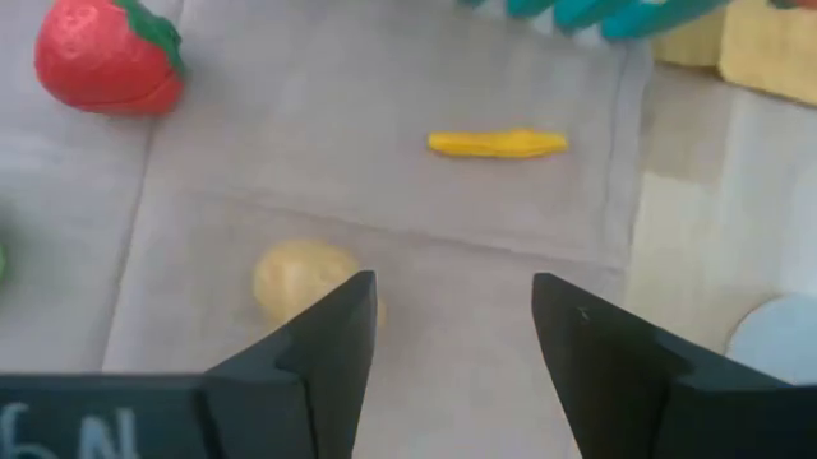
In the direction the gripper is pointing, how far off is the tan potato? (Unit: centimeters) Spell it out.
Five centimetres.
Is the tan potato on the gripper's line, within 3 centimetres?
Nope.
